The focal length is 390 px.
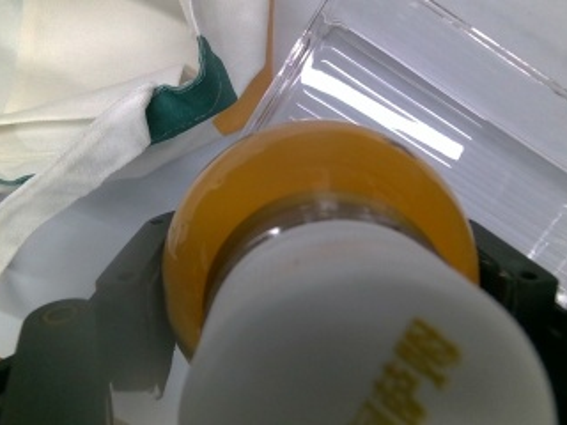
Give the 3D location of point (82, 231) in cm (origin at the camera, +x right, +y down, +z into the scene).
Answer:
(-14.9, 1.4, 27.9)

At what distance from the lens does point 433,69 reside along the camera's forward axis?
10.23 inches

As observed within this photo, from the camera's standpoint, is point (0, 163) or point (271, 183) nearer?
point (271, 183)

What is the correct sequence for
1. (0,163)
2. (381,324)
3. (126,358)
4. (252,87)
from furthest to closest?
(252,87) > (0,163) > (126,358) > (381,324)

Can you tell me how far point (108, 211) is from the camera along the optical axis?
277mm

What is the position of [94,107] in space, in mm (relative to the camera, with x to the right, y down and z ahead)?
(-101, -56, 201)

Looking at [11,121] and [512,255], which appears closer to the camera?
[512,255]

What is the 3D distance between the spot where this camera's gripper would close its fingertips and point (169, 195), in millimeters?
186

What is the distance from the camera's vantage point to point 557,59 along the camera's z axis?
0.846ft

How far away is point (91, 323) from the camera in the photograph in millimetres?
74

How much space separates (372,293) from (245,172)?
4.3 centimetres

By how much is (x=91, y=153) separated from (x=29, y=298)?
0.602 ft

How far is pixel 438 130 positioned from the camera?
26.8cm

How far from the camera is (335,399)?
0.056 metres

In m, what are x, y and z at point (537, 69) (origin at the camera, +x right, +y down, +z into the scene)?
(0.168, -0.095, 0.259)

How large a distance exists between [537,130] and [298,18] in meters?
0.179

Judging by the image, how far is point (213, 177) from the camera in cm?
9.0

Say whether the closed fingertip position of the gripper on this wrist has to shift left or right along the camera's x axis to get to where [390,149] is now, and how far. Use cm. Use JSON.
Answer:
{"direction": "right", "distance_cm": 2.0}

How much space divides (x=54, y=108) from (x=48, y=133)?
0.049 feet

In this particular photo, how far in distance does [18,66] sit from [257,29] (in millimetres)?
183

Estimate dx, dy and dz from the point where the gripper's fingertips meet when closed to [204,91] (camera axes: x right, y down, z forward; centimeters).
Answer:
(-4.0, -6.0, 5.8)

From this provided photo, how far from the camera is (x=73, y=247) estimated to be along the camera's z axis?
0.922ft

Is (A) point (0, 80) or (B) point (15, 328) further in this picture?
(B) point (15, 328)

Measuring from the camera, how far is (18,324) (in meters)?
0.291

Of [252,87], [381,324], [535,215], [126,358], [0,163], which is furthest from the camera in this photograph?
[535,215]

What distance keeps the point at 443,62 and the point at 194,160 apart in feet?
0.597

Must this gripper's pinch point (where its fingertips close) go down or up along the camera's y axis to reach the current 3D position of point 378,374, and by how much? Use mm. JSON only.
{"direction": "down", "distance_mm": 17}
